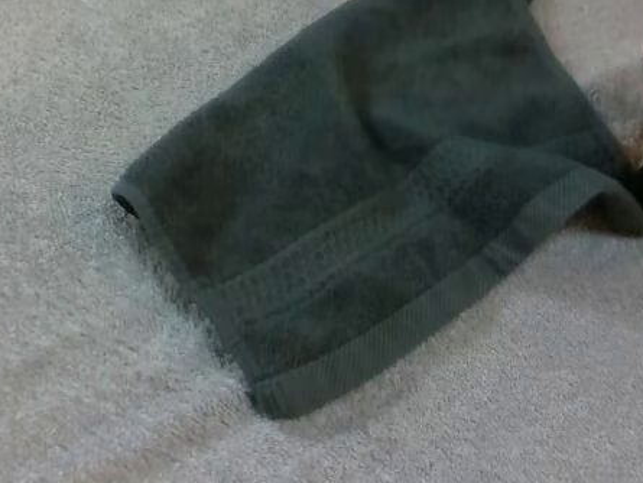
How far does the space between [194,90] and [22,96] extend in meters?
0.077

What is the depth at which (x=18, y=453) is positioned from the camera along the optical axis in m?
0.328

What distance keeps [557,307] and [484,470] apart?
0.087 metres

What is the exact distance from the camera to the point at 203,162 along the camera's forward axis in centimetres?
39.7

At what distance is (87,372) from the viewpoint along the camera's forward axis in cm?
34.8

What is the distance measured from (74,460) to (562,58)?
32.3cm

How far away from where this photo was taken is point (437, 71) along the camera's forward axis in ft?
1.491

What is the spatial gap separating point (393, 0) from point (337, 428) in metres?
0.229

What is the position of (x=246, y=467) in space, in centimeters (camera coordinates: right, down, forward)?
(-2.9, 8.8, 34.1)

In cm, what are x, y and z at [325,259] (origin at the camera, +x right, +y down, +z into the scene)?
(0.2, 0.8, 39.1)

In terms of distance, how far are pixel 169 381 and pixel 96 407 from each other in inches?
1.17

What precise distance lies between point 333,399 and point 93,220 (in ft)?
0.420

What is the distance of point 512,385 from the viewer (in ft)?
1.243

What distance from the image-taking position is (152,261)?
0.376m

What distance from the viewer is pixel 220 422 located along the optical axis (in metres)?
0.348

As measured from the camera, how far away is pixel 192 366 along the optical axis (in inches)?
14.04

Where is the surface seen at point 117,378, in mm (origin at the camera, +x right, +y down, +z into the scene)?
(-81, 54, 349)

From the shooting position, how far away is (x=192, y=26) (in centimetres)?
44.2
